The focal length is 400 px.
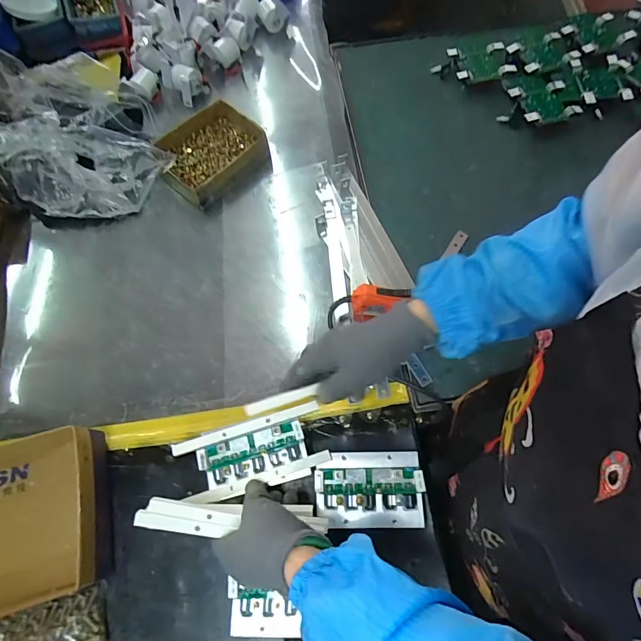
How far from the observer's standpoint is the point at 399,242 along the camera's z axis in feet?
2.127

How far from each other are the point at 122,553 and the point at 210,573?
0.376ft

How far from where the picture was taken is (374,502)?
450 millimetres

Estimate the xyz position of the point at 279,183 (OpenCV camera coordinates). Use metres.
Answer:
(-0.072, -0.241, 0.699)

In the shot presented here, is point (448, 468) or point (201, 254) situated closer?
point (448, 468)

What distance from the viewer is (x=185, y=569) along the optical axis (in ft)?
1.553

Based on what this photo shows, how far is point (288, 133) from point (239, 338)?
0.405m

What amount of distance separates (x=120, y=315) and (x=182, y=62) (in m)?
0.504

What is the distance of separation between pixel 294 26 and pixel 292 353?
2.480 feet

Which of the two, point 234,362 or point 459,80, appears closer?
point 234,362

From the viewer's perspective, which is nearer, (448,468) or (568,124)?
(448,468)

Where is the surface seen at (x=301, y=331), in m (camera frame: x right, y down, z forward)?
(-0.028, 0.016, 0.591)

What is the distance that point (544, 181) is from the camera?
0.677 metres

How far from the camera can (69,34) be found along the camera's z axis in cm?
71.2

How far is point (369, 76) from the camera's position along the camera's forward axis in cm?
79.7

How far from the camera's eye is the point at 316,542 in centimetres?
33.9

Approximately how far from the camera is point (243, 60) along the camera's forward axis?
0.797 m

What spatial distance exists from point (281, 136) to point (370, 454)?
22.54 inches

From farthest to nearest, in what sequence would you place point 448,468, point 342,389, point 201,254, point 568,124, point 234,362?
point 568,124 > point 201,254 > point 234,362 > point 448,468 > point 342,389

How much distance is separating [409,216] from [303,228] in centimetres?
18.1

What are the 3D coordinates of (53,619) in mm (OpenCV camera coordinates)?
(-295, 330, 437)

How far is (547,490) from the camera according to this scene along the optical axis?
0.742 ft

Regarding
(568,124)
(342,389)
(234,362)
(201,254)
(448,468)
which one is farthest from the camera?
(568,124)
